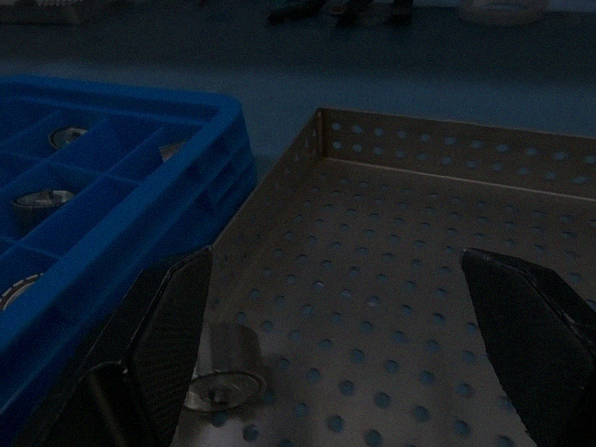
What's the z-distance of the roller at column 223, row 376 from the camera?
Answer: 132 mm.
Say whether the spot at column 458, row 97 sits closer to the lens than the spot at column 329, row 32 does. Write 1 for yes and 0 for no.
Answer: 1
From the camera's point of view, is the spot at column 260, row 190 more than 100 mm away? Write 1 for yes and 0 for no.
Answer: 1
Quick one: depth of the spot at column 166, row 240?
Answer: 178 mm.
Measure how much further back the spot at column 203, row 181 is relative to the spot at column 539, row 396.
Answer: 128 mm.
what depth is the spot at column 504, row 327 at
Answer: 81 mm.
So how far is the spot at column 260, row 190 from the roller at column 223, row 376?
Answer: 97 mm.
